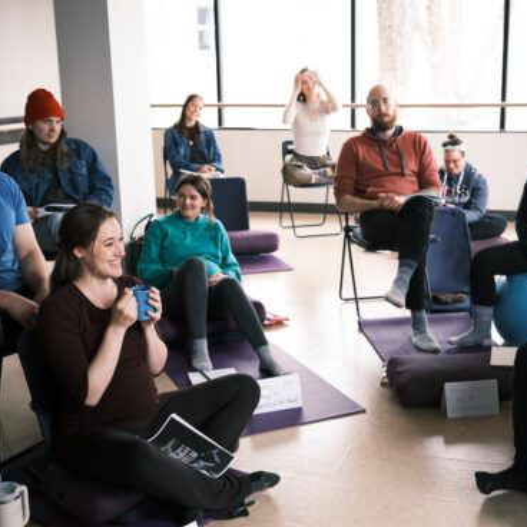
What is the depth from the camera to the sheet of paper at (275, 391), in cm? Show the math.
Opposite edges: (254, 412), (302, 405)
Real size across the view: about 19.7 cm
Apparent size = sqrt((302 - 254)^2 + (412 - 405)^2) = 49 px
Focal length: about 850 px
Depth = focal length * real size / apparent size = 850 * 19.7 / 49 = 341.7 cm
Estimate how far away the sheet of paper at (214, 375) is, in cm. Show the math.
Opposite edges: (188, 377), (237, 372)
Real size across the view: about 21.7 cm
Apparent size = sqrt((237 - 188)^2 + (377 - 372)^2) = 49 px
Depth = focal length * real size / apparent size = 850 * 21.7 / 49 = 376.4 cm
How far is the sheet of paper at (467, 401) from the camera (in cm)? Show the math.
Opposite edges: (442, 401), (498, 397)
Real size across the view: about 22.4 cm
Apparent size = sqrt((498 - 442)^2 + (401 - 397)^2) = 56 px
Depth = focal length * real size / apparent size = 850 * 22.4 / 56 = 340.0 cm
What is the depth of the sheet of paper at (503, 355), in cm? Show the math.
Opposite edges: (489, 356), (515, 356)
Real size across the view: about 10.6 cm
Apparent size = 515 - 489 = 26 px
Depth = focal length * real size / apparent size = 850 * 10.6 / 26 = 346.5 cm
